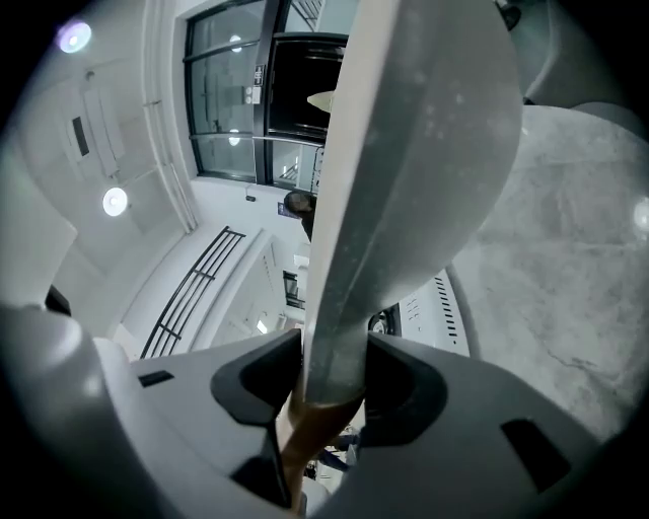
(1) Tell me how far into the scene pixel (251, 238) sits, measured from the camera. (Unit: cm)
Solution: 314.2 centimetres
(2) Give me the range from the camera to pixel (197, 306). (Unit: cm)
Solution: 217.7 centimetres
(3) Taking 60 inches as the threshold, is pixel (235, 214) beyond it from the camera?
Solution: yes
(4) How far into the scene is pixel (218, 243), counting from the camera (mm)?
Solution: 3038 millimetres
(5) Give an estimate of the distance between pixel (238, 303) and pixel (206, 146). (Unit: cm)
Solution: 340.7 centimetres
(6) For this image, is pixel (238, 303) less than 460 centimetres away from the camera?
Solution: yes
